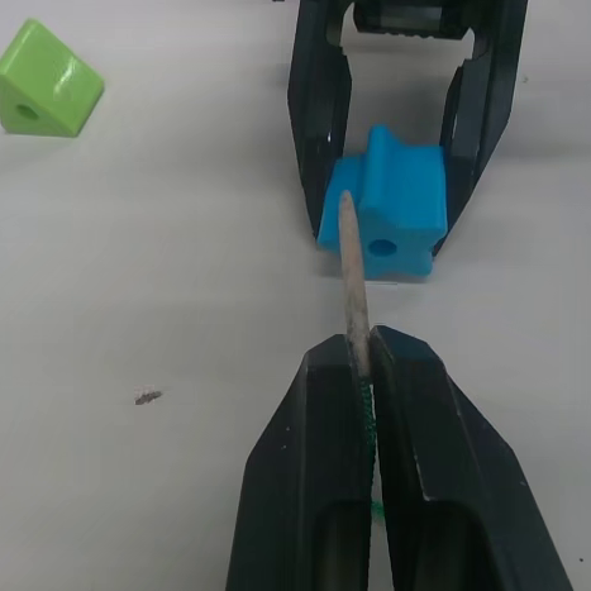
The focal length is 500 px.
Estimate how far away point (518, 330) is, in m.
0.13
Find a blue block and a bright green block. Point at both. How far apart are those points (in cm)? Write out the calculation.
Blue block: at (396, 182), depth ≈ 12.8 cm
Bright green block: at (47, 91), depth ≈ 17.9 cm
Offset across the image ≈ 12.7 cm
Depth offset = 17.9 − 12.8 = 5.1 cm
Straight-line distance = √(offset across the image² + depth offset²) = √(12.7² + 5.1²) = 13.7 cm
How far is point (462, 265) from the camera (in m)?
0.14
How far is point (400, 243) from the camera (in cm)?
12.7
